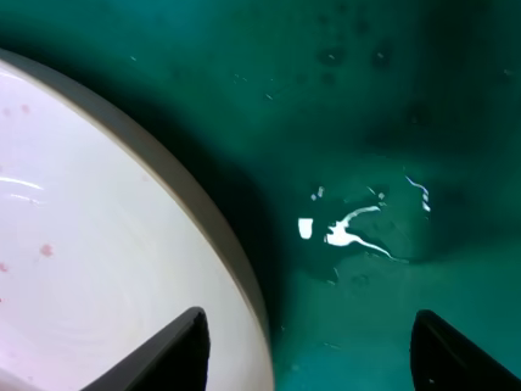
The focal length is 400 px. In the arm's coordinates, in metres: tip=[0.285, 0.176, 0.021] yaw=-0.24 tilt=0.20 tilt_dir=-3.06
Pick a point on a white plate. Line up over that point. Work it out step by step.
White plate: pixel (80, 243)
Where the gripper would land: (323, 266)
Error right in the image ~ -0.076 m
Error up in the image ~ 0.001 m
Image right, in the arm's axes = (cos(yaw), sin(yaw)) = (cos(-0.24), sin(-0.24)) = (0.971, -0.238)
Image up, in the arm's axes = (-sin(yaw), cos(yaw)) = (0.238, 0.971)
Move = error right * image right + error up * image up = -0.076 * (0.971, -0.238) + 0.001 * (0.238, 0.971) = (-0.074, 0.019) m
Goal = tip + move = (0.285, 0.176) + (-0.074, 0.019) = (0.211, 0.195) m
Length of the move = sqrt((-0.074)**2 + 0.019**2) = 0.076 m
Lined up already (within 0.02 m)? 0.076 >= 0.02, so no
